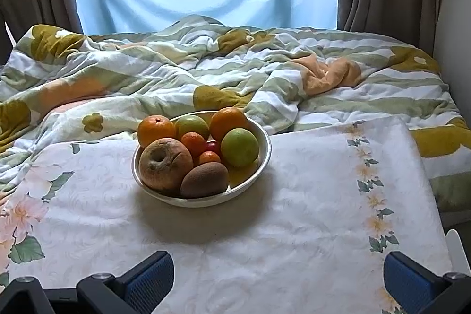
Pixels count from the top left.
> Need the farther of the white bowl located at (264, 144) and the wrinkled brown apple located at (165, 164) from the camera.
the white bowl
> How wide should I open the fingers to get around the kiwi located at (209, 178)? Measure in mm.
39 mm
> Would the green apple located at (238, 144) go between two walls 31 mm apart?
nope
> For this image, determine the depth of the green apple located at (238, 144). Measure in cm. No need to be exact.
47 cm
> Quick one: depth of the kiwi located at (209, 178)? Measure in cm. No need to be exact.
42 cm
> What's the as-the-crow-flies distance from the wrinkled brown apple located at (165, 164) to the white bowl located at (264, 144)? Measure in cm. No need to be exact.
15 cm
